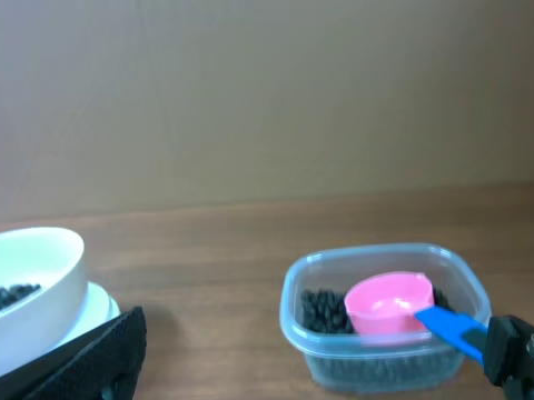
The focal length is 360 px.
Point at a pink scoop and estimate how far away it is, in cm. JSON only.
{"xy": [385, 299], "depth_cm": 32.9}
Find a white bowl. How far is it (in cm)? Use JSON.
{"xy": [25, 256], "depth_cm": 37.0}
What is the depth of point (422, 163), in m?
0.623
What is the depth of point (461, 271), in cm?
30.7
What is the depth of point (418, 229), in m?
0.515
